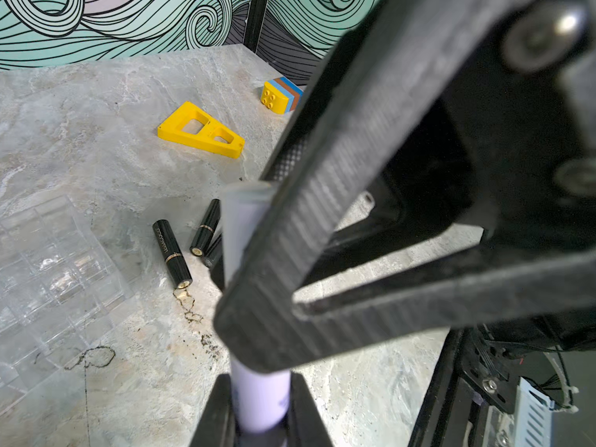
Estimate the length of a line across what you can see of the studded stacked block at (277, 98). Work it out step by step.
Real size ≈ 8.1 cm
Edges: (271, 111), (288, 79)
Size in the image = √((288 - 271)² + (111 - 79)²) = 36 px
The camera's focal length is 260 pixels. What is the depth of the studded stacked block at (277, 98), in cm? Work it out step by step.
Distance from the camera = focal length × real size / size in the image = 260 × 8.1 / 36 = 58.5 cm
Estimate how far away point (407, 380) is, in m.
0.30
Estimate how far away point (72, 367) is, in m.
0.23
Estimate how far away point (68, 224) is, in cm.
29.7
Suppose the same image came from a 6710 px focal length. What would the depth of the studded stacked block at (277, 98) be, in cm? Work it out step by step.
Distance from the camera = focal length × real size / size in the image = 6710 × 8.1 / 36 = 1509.8 cm
